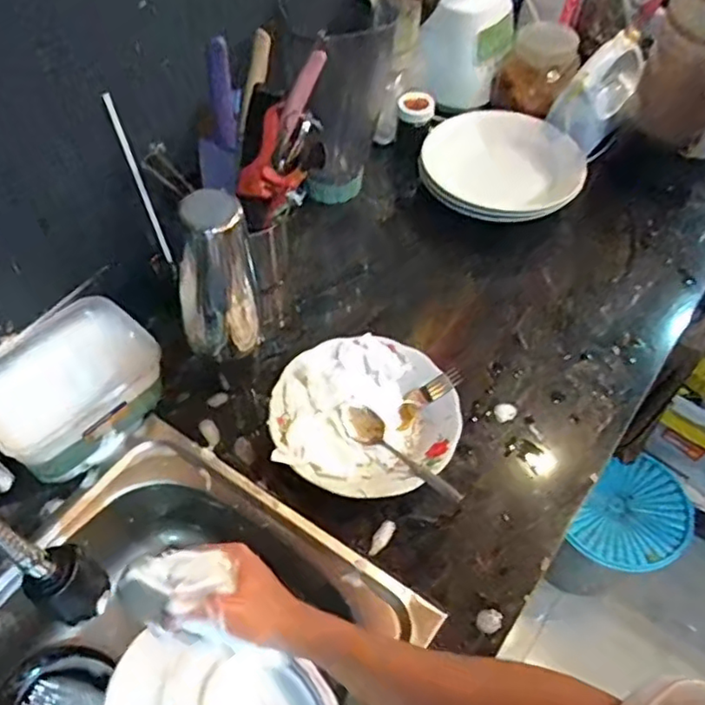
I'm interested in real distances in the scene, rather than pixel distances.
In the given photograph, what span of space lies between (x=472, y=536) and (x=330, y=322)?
336 millimetres

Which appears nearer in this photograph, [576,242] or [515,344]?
[515,344]

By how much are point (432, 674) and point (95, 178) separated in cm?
58.6

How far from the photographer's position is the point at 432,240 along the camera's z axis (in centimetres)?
92.8

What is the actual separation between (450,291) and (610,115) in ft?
1.241

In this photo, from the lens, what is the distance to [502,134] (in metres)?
0.955

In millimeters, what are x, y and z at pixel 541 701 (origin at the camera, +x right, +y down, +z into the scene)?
(122, 225, 380)

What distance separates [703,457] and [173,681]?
1317 mm

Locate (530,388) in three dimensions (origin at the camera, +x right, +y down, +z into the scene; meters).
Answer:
(0.216, 0.049, 0.783)

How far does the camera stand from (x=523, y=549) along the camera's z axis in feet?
2.122

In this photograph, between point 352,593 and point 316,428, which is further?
point 316,428

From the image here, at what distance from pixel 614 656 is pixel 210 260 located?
4.139 ft

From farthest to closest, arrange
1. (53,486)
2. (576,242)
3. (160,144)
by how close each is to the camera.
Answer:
(576,242)
(160,144)
(53,486)

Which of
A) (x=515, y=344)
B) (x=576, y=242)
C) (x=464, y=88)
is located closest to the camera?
(x=515, y=344)

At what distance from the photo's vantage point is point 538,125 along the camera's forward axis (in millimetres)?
975

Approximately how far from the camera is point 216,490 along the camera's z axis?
0.659 meters

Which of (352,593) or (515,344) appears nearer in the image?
(352,593)

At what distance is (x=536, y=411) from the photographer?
763 mm

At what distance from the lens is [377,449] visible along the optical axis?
2.269 feet

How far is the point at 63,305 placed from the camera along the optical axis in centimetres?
71.9

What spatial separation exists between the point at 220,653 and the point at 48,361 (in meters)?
0.410

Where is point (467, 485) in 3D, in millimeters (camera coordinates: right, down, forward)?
(128, 152, 691)

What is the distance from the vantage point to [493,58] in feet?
3.437
